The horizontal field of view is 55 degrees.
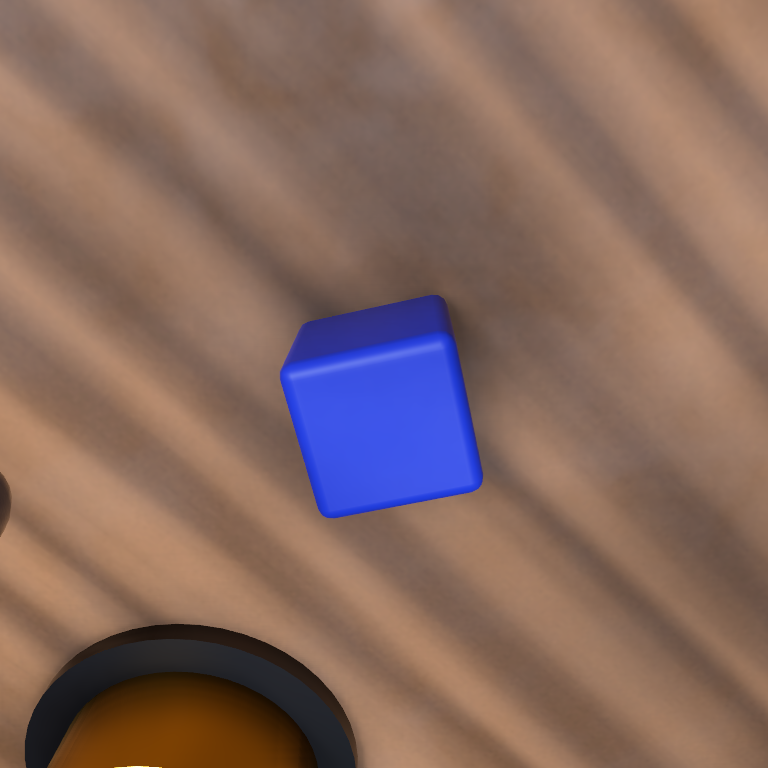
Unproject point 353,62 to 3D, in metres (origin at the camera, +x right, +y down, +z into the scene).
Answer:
(-0.008, -0.086, 0.197)

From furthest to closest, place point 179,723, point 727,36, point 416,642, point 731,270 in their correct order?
point 416,642 > point 179,723 > point 731,270 > point 727,36

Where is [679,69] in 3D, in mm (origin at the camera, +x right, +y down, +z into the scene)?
(79, -84, 196)

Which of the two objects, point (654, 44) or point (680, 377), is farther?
point (680, 377)

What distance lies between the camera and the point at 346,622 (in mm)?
260

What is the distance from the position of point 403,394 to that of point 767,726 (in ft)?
0.674

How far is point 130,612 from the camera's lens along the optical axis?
10.25 inches

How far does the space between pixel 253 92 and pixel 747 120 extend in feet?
0.441

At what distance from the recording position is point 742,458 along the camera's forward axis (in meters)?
0.235

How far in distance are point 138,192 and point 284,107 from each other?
48 millimetres

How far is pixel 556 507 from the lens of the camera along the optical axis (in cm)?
24.2

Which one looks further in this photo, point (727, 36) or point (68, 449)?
point (68, 449)

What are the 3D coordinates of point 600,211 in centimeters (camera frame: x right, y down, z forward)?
(6.1, -4.9, 20.9)

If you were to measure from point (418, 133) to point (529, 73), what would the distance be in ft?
0.109

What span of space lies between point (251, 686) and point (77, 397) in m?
0.118

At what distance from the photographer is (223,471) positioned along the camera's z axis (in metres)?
0.240

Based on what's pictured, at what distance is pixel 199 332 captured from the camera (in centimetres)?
22.4

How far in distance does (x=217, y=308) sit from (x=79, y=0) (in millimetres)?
88

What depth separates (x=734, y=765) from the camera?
279mm

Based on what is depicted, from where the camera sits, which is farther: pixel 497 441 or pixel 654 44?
pixel 497 441

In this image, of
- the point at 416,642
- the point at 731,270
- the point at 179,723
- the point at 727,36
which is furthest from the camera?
the point at 416,642

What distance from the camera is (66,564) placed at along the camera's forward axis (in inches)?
10.00

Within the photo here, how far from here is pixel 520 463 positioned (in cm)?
23.7
